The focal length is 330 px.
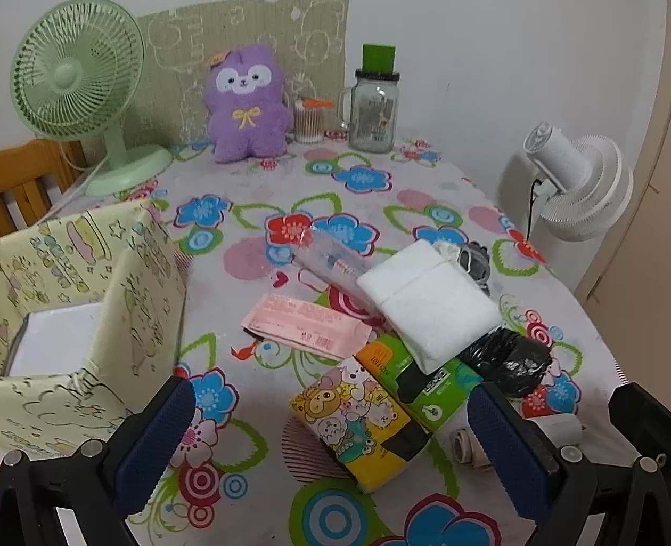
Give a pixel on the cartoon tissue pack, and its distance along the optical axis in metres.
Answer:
(358,427), 0.166 metres

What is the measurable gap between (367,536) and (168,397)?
0.439 feet

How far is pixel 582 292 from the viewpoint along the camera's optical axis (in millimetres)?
1088

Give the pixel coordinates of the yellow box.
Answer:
(43,318)

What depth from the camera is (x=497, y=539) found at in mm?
127

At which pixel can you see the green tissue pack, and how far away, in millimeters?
(425, 387), 185 millimeters

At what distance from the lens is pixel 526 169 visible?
76.0 cm

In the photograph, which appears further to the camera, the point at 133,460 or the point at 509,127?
the point at 509,127

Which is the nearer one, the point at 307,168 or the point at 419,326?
the point at 419,326

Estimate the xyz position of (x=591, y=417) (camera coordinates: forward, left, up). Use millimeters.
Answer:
(183, -206, -112)

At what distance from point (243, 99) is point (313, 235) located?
0.309 metres

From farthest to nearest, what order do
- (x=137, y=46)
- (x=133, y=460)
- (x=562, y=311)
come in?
(x=137, y=46)
(x=562, y=311)
(x=133, y=460)

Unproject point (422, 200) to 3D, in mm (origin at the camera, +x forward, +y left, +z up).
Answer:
(409, -112, 95)

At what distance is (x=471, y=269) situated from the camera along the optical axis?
0.264 metres

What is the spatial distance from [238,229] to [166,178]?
8.48 inches

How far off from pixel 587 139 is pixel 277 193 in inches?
29.40

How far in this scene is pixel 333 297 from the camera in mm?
273

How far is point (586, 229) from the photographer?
0.551m

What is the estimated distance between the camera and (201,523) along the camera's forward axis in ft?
0.437

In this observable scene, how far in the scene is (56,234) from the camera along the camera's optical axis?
0.189m
